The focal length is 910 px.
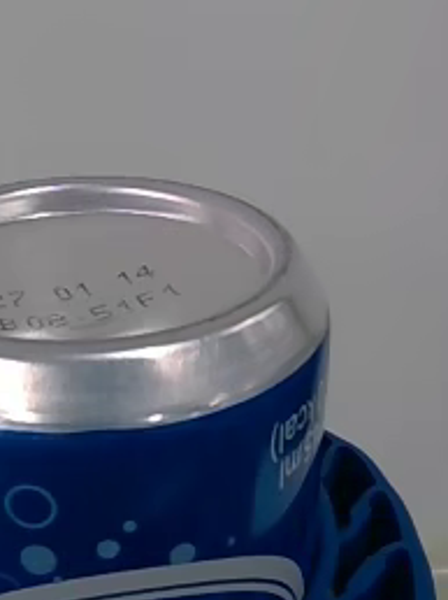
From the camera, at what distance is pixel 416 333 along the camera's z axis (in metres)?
0.41

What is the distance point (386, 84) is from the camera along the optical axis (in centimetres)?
34.3

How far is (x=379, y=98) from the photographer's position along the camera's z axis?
344mm

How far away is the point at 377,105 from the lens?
13.56 inches

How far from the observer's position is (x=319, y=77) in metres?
0.33

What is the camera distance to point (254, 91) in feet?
1.05

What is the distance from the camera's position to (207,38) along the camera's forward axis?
0.31 m

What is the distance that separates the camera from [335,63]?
12.98 inches
